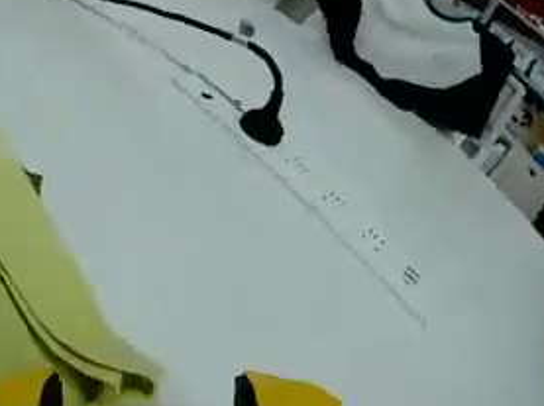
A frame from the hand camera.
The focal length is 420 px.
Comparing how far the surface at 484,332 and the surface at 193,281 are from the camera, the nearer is the surface at 193,281.
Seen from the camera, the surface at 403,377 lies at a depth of 8.7 inches.
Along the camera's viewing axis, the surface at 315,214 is 11.6 inches out.
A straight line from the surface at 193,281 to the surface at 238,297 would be 1.0 inches long.
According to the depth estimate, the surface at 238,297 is 7.8 inches from the camera.
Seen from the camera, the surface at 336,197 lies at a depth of 13.1 inches.
